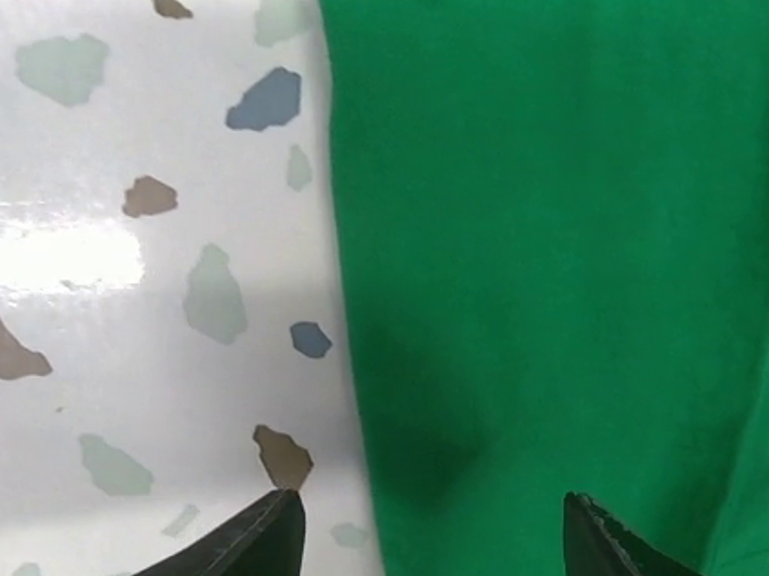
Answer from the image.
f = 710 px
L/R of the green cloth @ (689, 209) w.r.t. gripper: right
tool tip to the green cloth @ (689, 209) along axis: 6.0 cm
